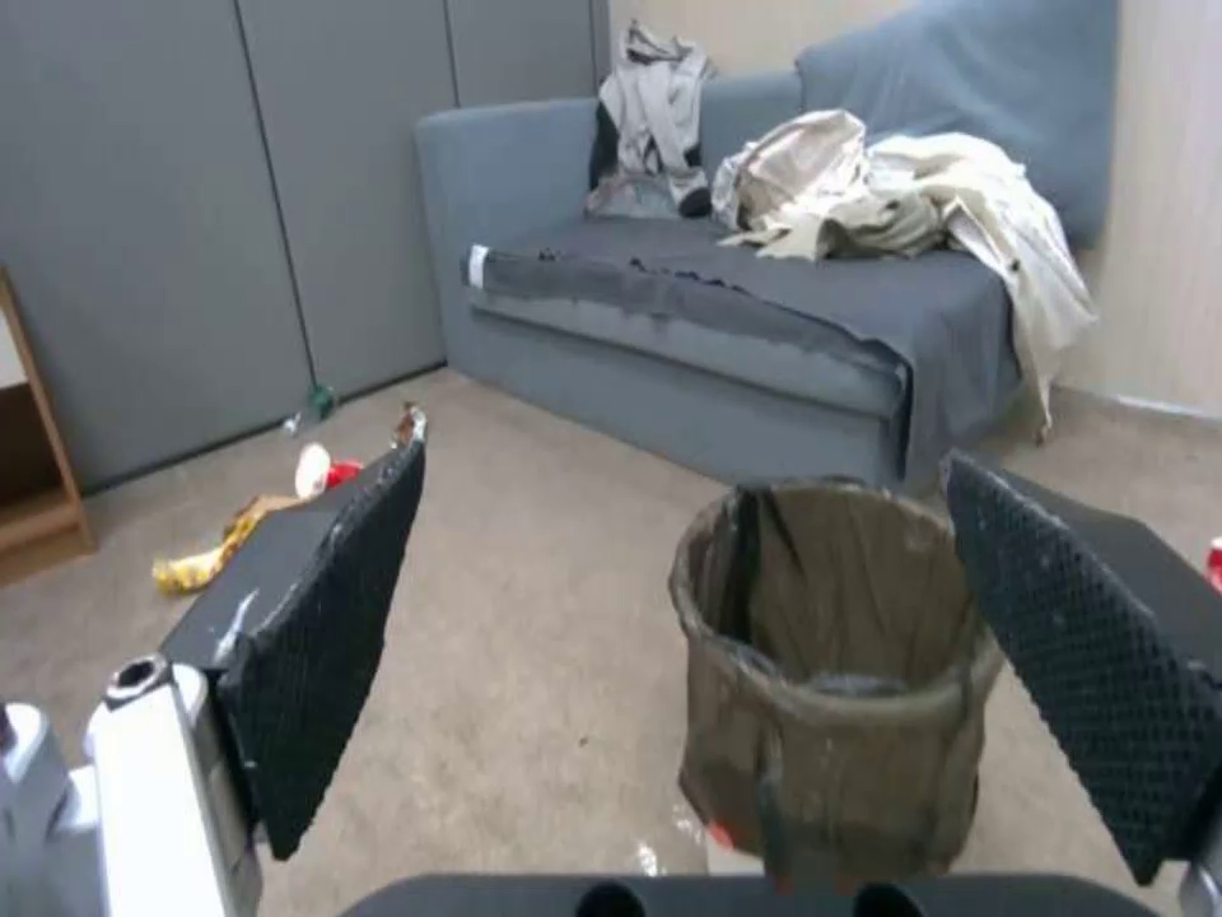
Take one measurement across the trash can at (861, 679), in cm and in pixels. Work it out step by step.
True span: about 20.6 cm
Edges: (688, 689), (997, 672)
Apparent span = sqrt((997 - 688)^2 + (689 - 672)^2) = 309 px
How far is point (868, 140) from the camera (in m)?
1.38
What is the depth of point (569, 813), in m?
0.66
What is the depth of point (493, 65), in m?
1.87
